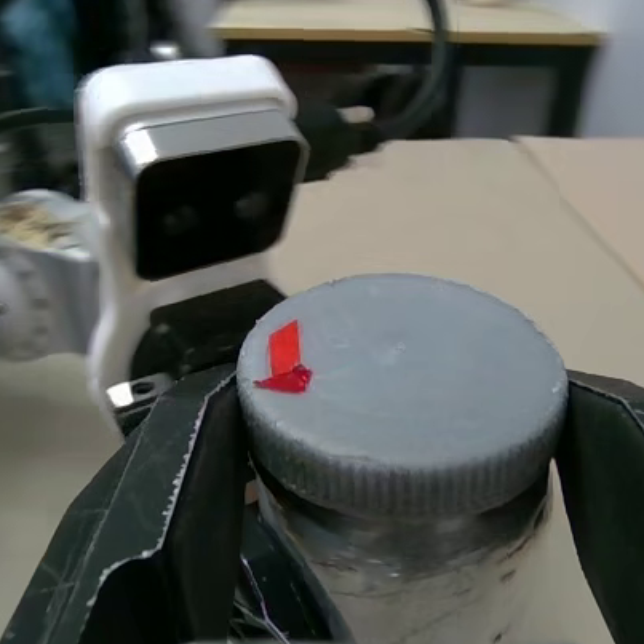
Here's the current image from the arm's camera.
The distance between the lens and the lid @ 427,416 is 8 cm.
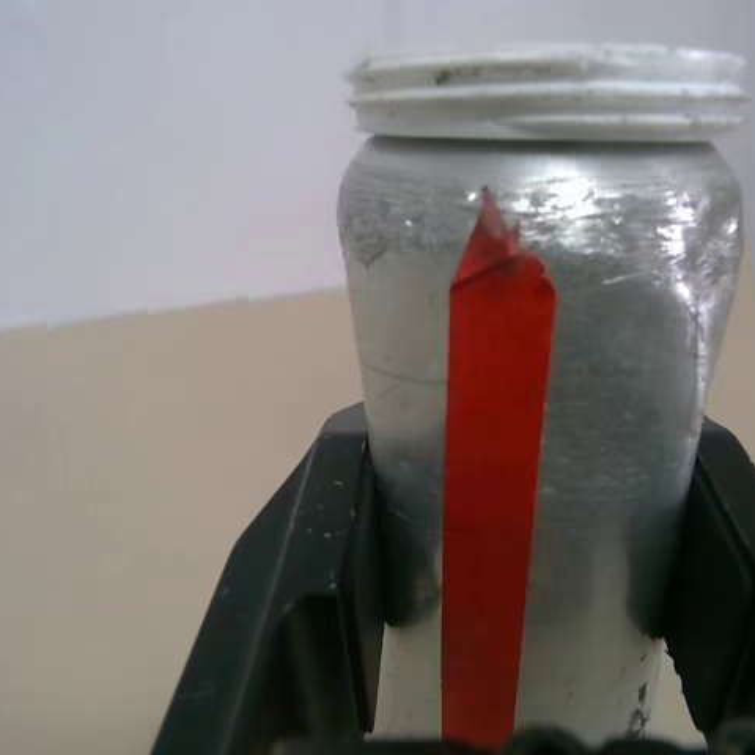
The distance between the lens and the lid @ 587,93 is 5 cm.
